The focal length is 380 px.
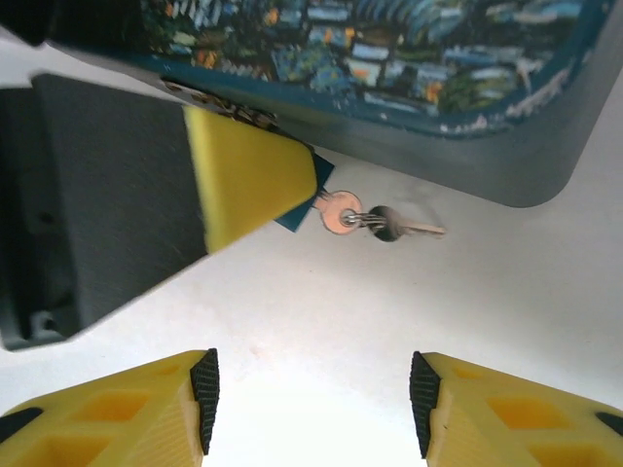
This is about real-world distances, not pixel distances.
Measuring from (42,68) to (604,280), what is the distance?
0.353 m

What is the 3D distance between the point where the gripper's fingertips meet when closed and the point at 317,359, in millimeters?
69

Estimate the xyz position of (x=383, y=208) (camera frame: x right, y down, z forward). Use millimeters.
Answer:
(29, -10, 151)

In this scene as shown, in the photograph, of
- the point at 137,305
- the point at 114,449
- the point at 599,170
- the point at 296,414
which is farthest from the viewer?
the point at 137,305

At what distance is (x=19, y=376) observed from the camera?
10.42 inches

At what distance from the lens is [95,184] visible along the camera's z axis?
0.087m

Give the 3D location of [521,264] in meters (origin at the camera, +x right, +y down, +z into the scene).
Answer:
(0.071, 0.010, 0.128)

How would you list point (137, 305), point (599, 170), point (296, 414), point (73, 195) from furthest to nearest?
1. point (137, 305)
2. point (296, 414)
3. point (599, 170)
4. point (73, 195)

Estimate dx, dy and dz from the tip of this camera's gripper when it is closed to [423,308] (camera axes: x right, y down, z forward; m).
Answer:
(0.041, -0.006, 0.048)

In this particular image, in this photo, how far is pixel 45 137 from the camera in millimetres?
87

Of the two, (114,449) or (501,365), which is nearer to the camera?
(114,449)

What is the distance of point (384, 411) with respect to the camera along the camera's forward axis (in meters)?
0.146

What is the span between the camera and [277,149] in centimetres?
11.1

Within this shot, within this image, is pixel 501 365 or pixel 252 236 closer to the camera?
pixel 501 365

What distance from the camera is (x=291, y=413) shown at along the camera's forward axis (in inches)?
6.47

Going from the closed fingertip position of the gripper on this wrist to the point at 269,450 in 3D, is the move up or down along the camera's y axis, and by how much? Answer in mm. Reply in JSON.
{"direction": "down", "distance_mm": 63}

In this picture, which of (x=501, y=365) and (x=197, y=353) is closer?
(x=197, y=353)

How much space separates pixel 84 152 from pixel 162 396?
57 mm

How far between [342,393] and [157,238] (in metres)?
0.103

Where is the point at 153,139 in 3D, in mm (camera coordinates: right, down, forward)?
(-36, -22, 88)

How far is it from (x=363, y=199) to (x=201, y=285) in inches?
3.67

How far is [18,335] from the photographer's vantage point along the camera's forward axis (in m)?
0.093

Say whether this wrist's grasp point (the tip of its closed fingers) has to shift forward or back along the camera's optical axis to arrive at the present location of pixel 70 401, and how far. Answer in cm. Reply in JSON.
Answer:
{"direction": "back", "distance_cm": 2.7}

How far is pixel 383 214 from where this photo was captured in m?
0.151

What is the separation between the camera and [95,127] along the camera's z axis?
0.086 m

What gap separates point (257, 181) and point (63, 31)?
86 millimetres
